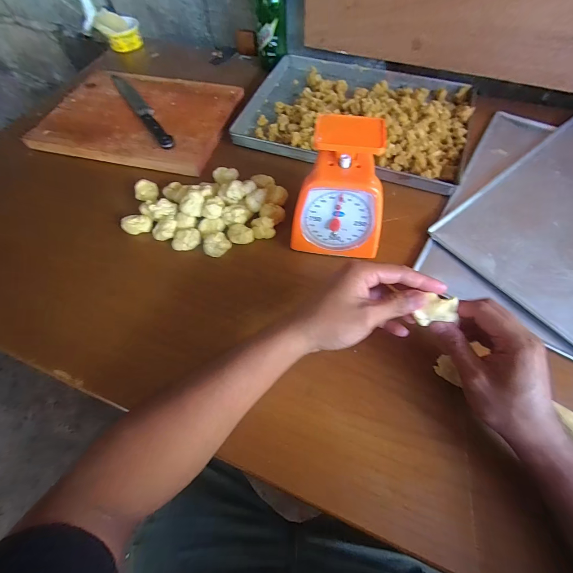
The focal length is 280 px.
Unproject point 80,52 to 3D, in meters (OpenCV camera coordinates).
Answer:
(-0.793, -0.898, 1.095)

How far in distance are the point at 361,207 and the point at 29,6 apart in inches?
58.22

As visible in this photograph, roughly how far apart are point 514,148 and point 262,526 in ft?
2.524

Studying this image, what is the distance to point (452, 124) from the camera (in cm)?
52.5

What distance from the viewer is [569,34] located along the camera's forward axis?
1.622ft

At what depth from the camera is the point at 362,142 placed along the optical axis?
308 millimetres

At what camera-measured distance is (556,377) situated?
34.5 centimetres

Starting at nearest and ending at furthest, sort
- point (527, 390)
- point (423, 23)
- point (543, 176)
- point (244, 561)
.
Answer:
point (527, 390)
point (244, 561)
point (543, 176)
point (423, 23)

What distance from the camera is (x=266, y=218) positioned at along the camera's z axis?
42.4cm

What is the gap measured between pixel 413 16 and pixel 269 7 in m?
0.295

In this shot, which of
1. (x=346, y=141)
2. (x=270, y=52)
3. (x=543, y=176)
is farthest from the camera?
(x=270, y=52)

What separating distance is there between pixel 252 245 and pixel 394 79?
1.742 ft

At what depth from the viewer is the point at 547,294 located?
0.372 m

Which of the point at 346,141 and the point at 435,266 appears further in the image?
the point at 435,266

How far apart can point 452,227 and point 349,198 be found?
7.65 inches

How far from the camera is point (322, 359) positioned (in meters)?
0.353

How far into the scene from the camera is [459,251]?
41.8cm

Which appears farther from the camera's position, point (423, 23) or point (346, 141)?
point (423, 23)

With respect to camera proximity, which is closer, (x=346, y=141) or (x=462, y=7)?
(x=346, y=141)

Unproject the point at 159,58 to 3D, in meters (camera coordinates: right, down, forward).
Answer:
(-0.341, -0.614, 0.766)

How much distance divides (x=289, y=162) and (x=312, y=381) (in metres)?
0.389

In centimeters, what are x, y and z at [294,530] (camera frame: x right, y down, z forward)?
(1.2, 36.2, 42.3)

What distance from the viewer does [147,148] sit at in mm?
533
